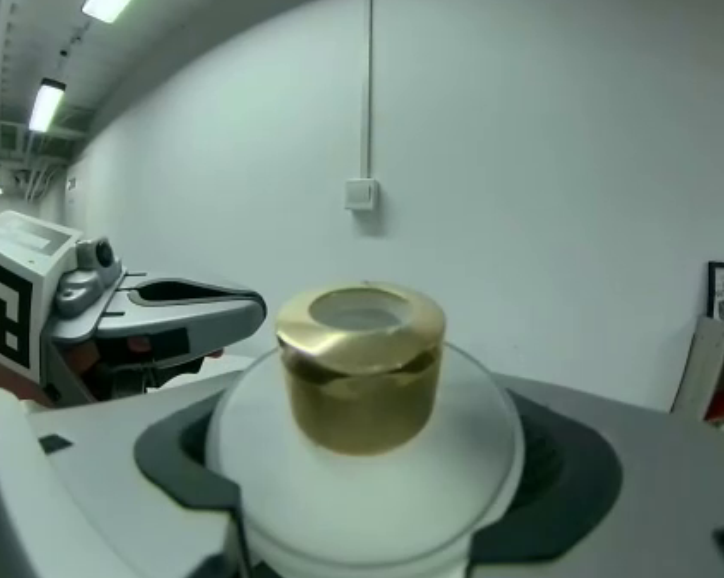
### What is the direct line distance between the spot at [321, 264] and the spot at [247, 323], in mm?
About 657mm.

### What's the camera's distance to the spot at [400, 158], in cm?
About 65.9cm.

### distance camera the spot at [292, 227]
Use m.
About 0.836m.

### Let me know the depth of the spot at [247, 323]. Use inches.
About 6.6in.

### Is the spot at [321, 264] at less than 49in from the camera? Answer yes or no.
Yes.

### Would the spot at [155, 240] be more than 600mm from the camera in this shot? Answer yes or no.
Yes.

